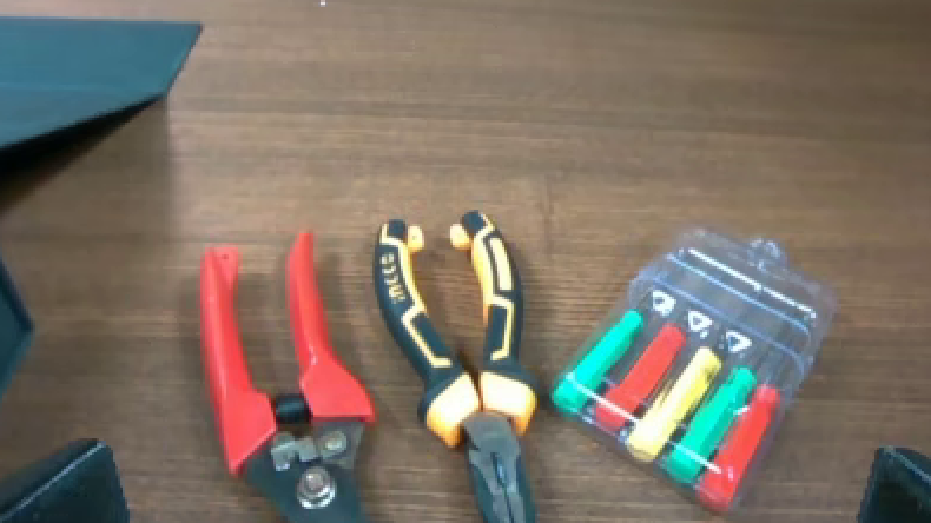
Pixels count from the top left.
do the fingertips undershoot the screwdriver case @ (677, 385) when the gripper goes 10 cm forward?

Yes

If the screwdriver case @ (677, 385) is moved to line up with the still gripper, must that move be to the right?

No

